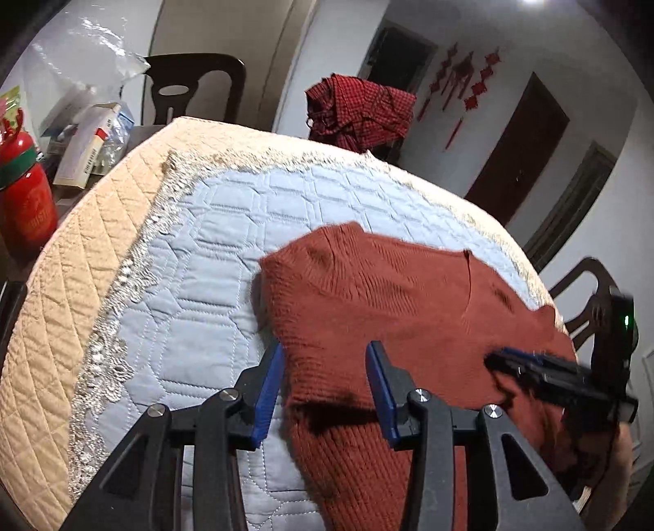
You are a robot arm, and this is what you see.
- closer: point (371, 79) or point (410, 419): point (410, 419)
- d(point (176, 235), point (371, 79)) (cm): 346
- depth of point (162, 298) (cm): 15
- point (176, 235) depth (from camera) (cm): 19
